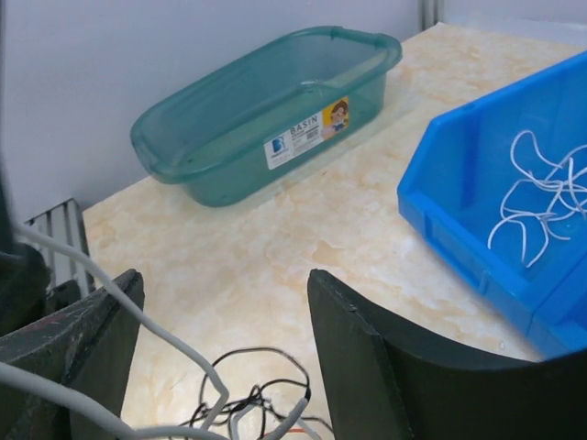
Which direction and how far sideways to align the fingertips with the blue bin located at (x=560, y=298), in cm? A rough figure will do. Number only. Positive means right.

19

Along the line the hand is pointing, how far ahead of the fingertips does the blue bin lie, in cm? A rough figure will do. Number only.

3

